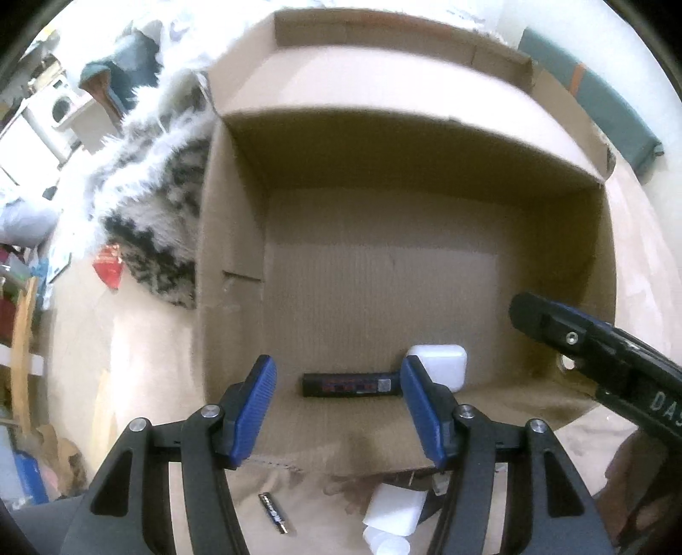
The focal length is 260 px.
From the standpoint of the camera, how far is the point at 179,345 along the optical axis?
21.2 centimetres

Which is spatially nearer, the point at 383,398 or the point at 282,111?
the point at 282,111

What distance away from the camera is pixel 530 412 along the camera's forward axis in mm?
143

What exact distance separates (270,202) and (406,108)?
139 millimetres

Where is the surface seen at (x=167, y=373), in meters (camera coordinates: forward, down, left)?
(0.202, 0.079, 0.162)

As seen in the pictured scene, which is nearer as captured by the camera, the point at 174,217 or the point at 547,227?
the point at 174,217

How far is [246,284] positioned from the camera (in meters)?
0.173

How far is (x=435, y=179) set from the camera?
0.597 ft

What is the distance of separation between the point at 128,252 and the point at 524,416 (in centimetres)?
37.9

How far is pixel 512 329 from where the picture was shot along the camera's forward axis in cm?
21.4

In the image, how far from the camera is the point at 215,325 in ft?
0.404

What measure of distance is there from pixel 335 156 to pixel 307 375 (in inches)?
6.44

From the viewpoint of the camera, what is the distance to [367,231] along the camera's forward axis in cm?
21.3

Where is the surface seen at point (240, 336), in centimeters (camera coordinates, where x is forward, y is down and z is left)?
(15.8, 2.9, 6.3)

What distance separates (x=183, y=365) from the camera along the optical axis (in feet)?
0.674

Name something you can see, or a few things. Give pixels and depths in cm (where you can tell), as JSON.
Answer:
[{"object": "battery", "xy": [273, 515]}, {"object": "furry throw", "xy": [162, 205], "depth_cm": 17.2}, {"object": "open cardboard box", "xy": [230, 239], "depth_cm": 14.1}]

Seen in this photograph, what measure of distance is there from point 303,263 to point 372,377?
108 millimetres

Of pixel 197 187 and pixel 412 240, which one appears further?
pixel 412 240
